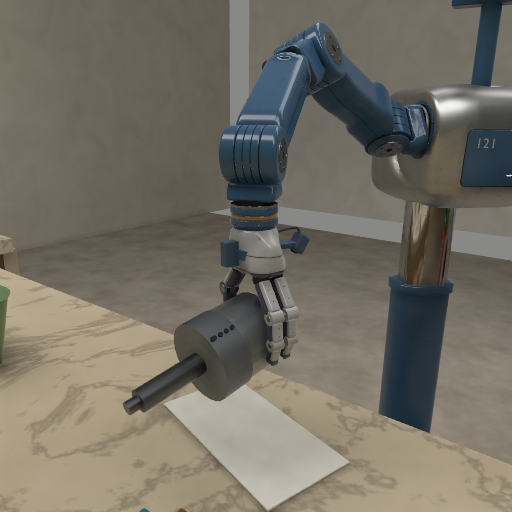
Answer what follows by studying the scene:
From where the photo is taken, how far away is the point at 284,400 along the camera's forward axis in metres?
0.776

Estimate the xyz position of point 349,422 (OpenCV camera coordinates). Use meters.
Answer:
(0.142, 0.253, 0.721)

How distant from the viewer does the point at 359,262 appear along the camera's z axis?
4.702m

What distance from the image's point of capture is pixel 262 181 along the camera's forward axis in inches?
22.20

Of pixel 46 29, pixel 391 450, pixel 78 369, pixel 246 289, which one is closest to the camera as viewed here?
pixel 391 450

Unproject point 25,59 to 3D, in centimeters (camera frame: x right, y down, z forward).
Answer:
(-228.6, -194.9, 471.2)

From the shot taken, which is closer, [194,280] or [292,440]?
[292,440]

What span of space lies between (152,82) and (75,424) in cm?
590.3

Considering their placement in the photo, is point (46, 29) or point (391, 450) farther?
point (46, 29)

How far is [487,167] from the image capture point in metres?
1.018

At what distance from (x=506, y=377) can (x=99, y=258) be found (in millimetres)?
3696

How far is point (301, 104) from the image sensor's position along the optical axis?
0.674m

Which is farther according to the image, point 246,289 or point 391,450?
point 246,289

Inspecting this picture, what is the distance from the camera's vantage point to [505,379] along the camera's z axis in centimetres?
256.0

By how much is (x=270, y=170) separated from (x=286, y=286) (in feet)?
0.471

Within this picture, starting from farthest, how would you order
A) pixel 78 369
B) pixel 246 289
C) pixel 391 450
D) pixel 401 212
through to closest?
1. pixel 401 212
2. pixel 246 289
3. pixel 78 369
4. pixel 391 450

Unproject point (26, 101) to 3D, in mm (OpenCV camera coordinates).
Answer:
(-2313, -1557, 4789)

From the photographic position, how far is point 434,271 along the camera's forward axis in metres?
1.323

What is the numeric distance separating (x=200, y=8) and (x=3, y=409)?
6708 mm

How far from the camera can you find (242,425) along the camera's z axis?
2.306ft

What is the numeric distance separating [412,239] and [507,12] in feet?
17.882

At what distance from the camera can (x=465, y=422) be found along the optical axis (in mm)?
2186

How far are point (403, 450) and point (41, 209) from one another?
5.166 m
